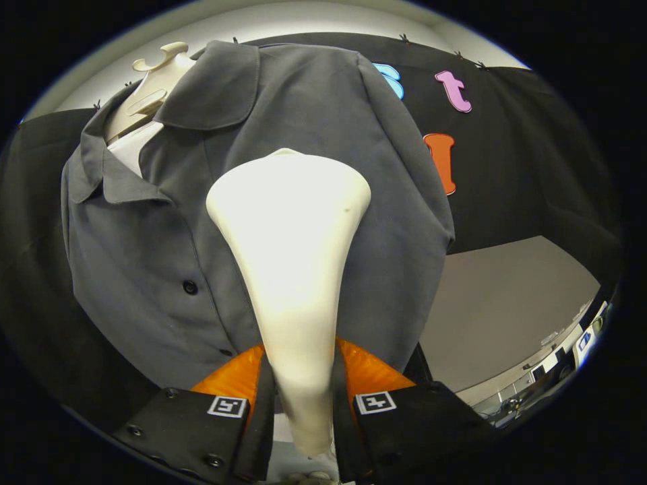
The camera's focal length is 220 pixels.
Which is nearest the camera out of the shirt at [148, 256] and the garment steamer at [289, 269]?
The garment steamer is closer to the camera.
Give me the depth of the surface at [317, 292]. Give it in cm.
The depth is 10.9 cm.
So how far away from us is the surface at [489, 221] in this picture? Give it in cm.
The surface at [489, 221] sits about 97.1 cm away.
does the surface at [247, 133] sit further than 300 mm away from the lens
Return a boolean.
false
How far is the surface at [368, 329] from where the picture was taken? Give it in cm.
21.5 cm from the camera.
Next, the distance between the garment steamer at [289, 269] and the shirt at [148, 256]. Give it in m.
The distance is about 0.166 m.
